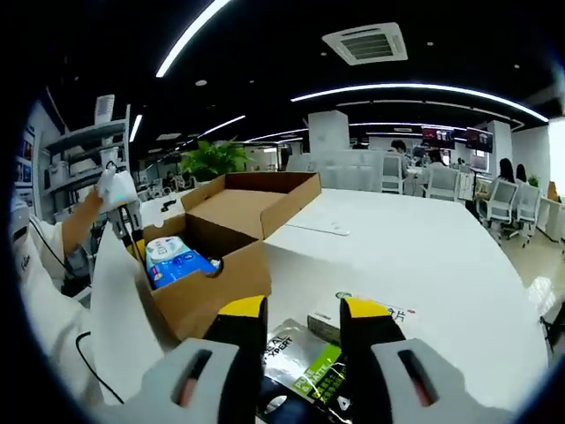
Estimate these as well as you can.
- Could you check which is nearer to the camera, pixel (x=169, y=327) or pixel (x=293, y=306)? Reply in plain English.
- Between pixel (x=169, y=327) and pixel (x=293, y=306), the one that comes first in depth is pixel (x=169, y=327).
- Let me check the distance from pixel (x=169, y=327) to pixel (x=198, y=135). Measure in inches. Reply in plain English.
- The distance from pixel (x=169, y=327) to pixel (x=198, y=135) is 237.9 inches.
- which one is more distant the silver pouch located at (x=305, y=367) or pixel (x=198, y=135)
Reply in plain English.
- Checking the silver pouch located at (x=305, y=367) against pixel (x=198, y=135), the farther from the camera turns out to be pixel (x=198, y=135).
